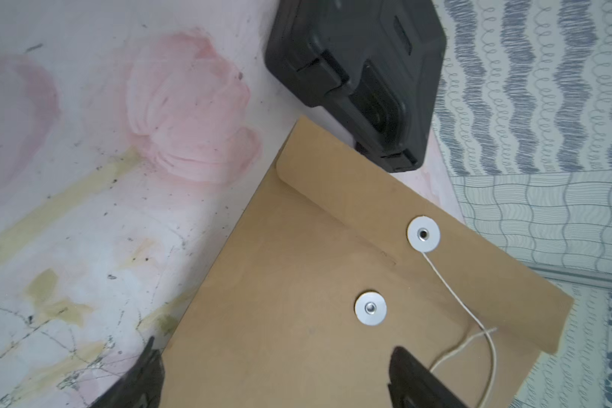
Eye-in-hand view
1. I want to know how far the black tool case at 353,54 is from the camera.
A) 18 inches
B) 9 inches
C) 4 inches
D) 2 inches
B) 9 inches
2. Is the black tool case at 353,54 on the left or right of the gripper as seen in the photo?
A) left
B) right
B) right
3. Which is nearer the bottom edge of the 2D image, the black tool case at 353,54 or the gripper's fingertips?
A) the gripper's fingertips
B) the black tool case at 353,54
A) the gripper's fingertips
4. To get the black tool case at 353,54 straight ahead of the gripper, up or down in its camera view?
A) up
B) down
A) up
